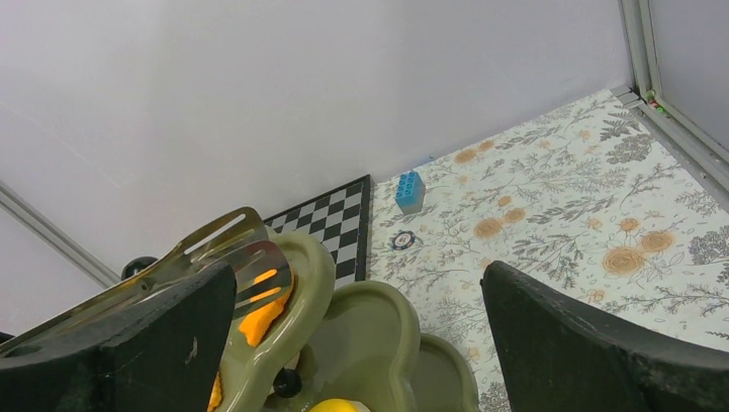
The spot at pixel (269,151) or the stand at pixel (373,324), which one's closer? the stand at pixel (373,324)
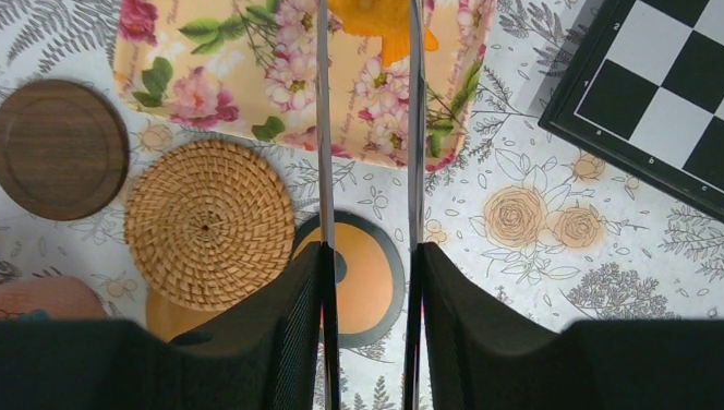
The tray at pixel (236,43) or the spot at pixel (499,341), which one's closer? the spot at pixel (499,341)
